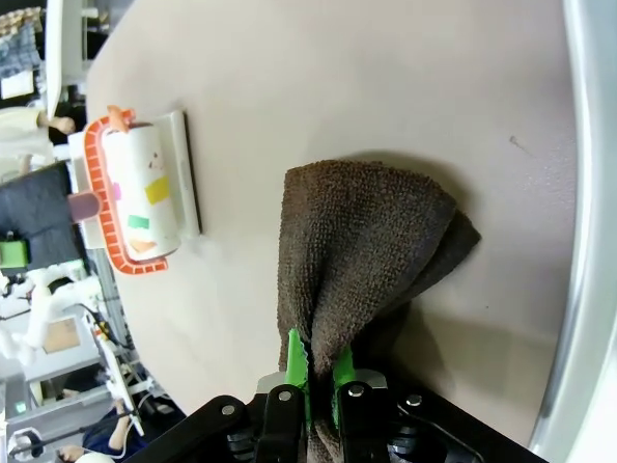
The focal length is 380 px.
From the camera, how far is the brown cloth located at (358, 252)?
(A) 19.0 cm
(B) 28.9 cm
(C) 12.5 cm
(C) 12.5 cm
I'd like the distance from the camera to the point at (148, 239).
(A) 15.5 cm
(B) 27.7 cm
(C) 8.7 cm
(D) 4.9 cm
(B) 27.7 cm
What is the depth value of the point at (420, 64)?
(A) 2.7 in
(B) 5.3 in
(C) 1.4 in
(B) 5.3 in
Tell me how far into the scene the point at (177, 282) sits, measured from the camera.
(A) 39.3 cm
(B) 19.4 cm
(A) 39.3 cm
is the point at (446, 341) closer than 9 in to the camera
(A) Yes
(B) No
(A) Yes
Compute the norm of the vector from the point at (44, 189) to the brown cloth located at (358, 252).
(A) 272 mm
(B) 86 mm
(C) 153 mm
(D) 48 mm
(A) 272 mm
